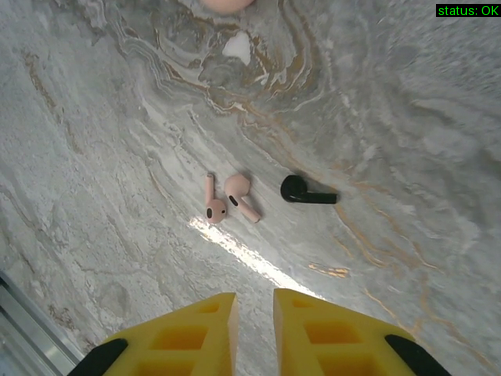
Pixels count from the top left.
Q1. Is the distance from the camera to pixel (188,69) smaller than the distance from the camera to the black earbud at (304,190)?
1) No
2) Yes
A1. 1)

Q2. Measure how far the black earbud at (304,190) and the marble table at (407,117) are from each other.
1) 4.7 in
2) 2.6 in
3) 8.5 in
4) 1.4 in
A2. 2)

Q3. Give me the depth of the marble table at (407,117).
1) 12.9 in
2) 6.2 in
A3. 2)

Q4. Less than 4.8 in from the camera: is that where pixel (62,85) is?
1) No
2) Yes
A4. 1)

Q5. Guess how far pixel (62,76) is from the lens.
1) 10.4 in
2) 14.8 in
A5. 1)

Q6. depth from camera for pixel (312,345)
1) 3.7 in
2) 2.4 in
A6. 2)

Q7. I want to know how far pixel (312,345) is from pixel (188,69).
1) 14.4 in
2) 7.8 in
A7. 2)

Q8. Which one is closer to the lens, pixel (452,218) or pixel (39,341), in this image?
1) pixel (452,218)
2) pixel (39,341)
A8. 1)

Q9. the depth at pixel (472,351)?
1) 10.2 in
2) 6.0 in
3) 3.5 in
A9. 2)

